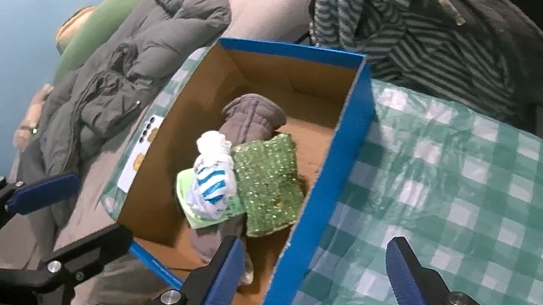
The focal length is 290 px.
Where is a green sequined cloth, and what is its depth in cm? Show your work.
Position in the image: (265, 166)
Endpoints: (261, 141), (277, 230)
Size in the image = √((277 − 261)² + (230 − 141)²) = 90 px
True size ≈ 10.3 cm
Distance from the camera = focal length × true size ÷ size in the image = 290 × 10.3 ÷ 90 = 33.2 cm
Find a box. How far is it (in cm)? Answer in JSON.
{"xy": [322, 89], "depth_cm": 37.9}
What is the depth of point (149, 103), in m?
0.886
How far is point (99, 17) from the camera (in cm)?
101.7
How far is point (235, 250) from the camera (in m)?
0.112
